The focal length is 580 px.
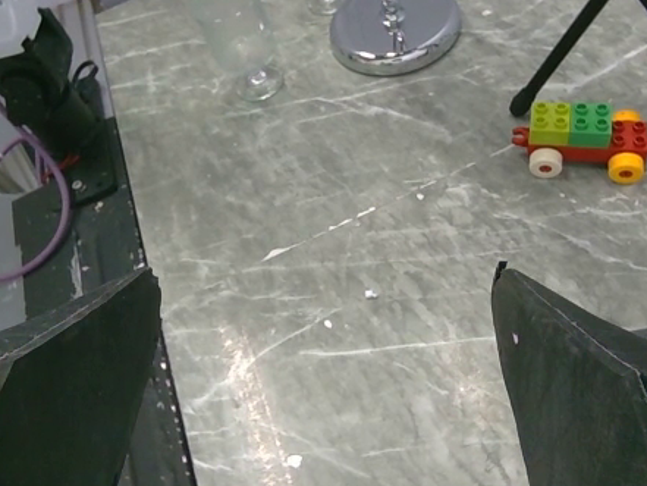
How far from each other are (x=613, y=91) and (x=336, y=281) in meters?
0.319

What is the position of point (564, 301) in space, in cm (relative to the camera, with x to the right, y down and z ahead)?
(4.9, 1.2, 11.7)

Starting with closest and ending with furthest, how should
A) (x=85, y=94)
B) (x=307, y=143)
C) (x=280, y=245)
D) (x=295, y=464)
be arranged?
(x=295, y=464) < (x=280, y=245) < (x=307, y=143) < (x=85, y=94)

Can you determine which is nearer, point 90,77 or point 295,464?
point 295,464

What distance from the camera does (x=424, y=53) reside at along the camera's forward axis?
593 mm

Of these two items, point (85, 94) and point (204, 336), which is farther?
point (85, 94)

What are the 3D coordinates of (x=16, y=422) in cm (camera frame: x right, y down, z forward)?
(-4.6, 2.7, 8.9)

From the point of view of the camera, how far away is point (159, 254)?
21.70 inches

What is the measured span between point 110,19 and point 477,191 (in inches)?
22.67

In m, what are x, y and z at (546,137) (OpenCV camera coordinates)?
(0.187, -0.089, 0.473)

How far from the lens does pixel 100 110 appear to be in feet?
2.239

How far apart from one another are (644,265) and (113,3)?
792 millimetres

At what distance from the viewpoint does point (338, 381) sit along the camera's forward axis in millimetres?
447

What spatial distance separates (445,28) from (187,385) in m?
0.437

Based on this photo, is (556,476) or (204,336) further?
(204,336)

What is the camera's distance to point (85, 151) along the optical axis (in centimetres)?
63.8

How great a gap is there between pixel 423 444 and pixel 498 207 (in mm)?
207

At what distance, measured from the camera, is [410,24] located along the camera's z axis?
0.613 meters

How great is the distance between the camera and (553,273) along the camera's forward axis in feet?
1.477

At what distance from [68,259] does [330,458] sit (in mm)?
325

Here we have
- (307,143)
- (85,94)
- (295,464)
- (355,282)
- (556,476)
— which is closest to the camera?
(556,476)

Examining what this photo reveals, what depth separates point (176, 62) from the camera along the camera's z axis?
70.2 centimetres

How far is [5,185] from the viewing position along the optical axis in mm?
645
